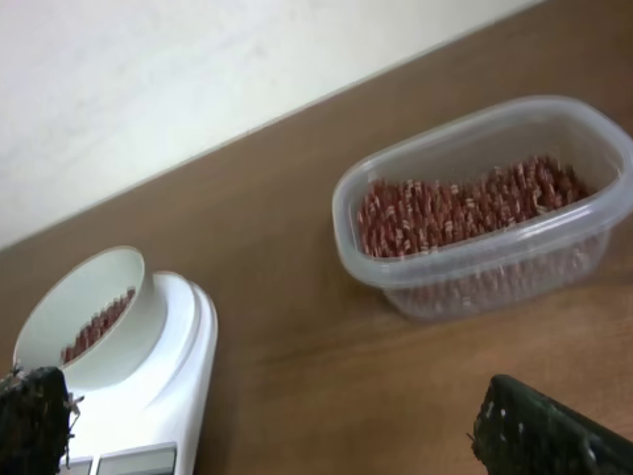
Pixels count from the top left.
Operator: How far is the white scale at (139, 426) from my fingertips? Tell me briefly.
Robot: Distance from the fingertips to the white scale: 9.7 in.
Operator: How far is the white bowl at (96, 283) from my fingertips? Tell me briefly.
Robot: Distance from the fingertips to the white bowl: 12.9 in.
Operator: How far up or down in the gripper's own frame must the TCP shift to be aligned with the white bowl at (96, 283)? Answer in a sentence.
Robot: The gripper should go 4.9 in down.
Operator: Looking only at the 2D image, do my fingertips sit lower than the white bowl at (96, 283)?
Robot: Yes.
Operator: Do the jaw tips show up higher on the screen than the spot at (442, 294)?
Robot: No.
